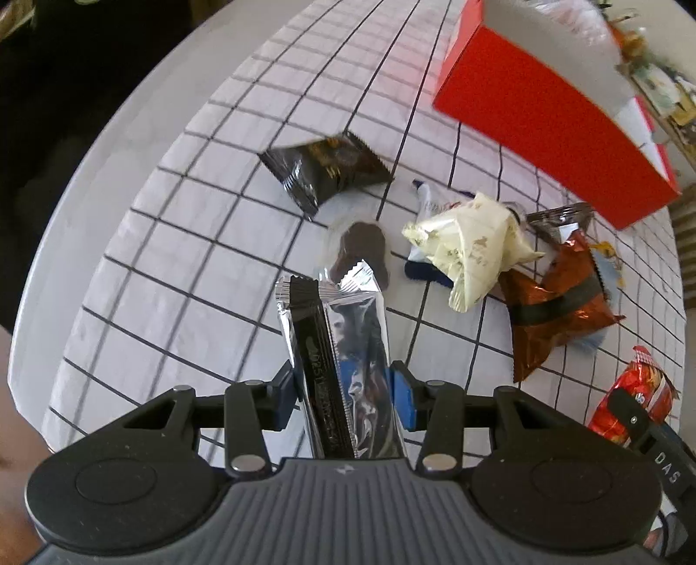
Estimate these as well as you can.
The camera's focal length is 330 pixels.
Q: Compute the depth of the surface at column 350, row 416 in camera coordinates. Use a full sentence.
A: The surface at column 350, row 416 is at a depth of 0.13 meters.
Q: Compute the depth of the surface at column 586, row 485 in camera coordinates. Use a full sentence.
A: The surface at column 586, row 485 is at a depth of 0.04 meters.
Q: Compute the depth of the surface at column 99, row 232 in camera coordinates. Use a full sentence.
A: The surface at column 99, row 232 is at a depth of 0.18 meters.
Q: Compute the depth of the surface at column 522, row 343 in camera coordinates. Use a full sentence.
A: The surface at column 522, row 343 is at a depth of 0.20 meters.
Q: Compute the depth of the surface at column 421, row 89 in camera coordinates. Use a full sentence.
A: The surface at column 421, row 89 is at a depth of 0.27 meters.
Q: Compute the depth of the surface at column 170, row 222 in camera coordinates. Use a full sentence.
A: The surface at column 170, row 222 is at a depth of 0.19 meters.
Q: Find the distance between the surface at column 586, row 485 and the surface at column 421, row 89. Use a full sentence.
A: The segment joining the surface at column 586, row 485 and the surface at column 421, row 89 has a length of 0.33 meters.
